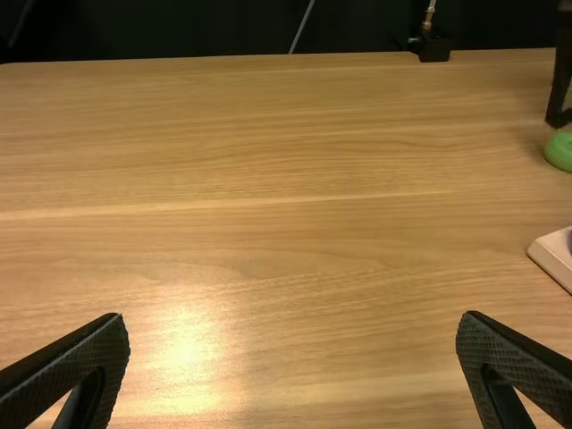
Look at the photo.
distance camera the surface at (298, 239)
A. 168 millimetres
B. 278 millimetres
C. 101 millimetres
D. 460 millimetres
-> B
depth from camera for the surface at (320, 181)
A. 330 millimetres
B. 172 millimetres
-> A
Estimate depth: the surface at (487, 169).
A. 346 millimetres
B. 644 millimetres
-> A
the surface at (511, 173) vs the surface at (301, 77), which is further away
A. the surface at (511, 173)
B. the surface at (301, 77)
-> B
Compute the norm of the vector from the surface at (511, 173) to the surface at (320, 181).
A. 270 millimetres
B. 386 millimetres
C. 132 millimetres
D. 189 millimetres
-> D
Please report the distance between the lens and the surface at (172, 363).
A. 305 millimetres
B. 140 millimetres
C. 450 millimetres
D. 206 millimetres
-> D
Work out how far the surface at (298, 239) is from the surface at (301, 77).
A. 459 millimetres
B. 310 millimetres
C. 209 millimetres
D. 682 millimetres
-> B
